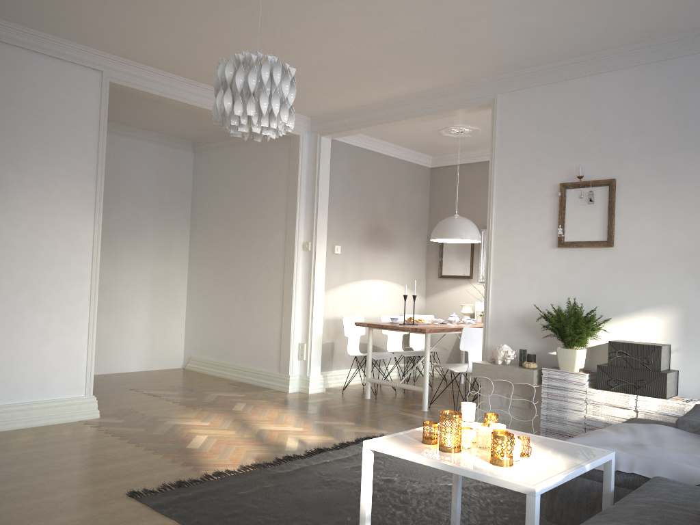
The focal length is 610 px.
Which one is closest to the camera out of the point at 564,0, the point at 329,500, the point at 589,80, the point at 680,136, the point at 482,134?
the point at 329,500

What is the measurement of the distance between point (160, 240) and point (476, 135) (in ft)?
12.6

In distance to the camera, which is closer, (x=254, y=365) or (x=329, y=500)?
(x=329, y=500)

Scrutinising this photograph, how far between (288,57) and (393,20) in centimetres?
101

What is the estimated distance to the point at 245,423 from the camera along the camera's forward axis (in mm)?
4694

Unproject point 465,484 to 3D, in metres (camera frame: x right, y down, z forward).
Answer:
(0.65, 1.20, 3.44)

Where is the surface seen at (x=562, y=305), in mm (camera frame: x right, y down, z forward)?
(1535, 244, 4369)

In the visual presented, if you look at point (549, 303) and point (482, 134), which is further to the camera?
point (482, 134)

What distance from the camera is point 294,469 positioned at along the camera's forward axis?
3553 mm

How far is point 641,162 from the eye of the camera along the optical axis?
4048 mm

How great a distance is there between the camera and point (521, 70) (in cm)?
457

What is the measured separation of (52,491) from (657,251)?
382 cm

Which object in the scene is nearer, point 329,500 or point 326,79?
point 329,500

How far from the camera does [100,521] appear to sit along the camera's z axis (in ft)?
8.89

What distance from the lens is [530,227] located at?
180 inches

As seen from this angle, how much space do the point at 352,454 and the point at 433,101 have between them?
9.86ft

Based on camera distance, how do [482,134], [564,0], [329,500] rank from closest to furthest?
[329,500]
[564,0]
[482,134]

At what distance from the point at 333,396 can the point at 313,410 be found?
2.31 ft

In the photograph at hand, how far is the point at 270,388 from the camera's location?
247 inches

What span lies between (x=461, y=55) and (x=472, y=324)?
3.03m

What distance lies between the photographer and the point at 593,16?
3654mm

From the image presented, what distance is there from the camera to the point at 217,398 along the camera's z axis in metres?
5.61

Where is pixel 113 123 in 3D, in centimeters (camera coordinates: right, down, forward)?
(-261, -164, 670)
